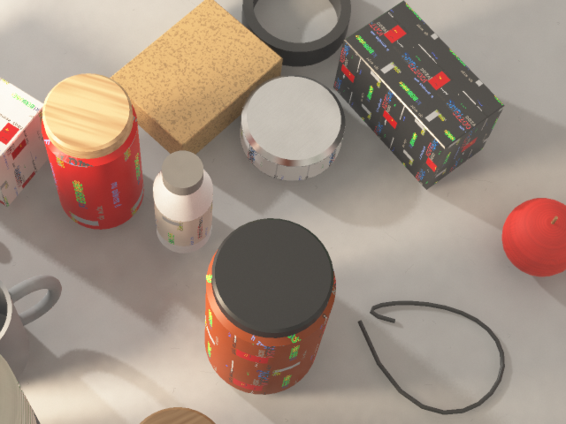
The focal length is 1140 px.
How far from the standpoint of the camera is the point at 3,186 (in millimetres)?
881

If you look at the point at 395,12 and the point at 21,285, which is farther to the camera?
the point at 395,12

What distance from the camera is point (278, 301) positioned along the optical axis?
73.6 centimetres

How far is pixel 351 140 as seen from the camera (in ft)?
3.139

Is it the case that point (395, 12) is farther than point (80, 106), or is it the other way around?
point (395, 12)

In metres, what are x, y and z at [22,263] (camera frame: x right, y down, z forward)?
(-0.204, 0.041, 0.892)

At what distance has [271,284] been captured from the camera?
74.1 cm

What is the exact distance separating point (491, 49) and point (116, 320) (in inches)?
15.98

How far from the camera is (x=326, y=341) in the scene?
88.4 cm

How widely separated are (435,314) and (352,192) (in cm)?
12.2

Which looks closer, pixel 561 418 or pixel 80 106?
pixel 80 106

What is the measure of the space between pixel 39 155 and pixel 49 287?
0.456 ft

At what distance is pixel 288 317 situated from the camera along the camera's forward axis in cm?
73.2

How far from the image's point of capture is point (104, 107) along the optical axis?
31.33 inches

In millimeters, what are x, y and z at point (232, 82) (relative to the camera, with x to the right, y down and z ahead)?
(-42, -106, 929)

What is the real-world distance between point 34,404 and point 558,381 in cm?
40.2

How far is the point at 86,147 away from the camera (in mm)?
782

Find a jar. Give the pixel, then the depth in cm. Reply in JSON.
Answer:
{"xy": [94, 150], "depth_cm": 78.4}
